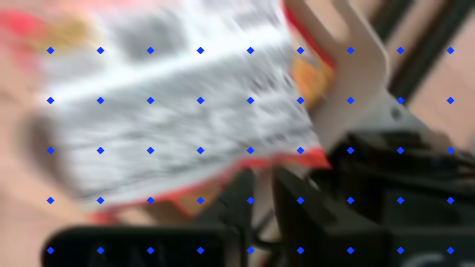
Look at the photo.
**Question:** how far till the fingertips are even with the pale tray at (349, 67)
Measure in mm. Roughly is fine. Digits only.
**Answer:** 88

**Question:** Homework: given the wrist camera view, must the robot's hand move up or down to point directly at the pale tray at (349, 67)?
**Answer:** up

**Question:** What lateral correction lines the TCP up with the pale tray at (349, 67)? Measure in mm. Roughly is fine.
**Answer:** right 72

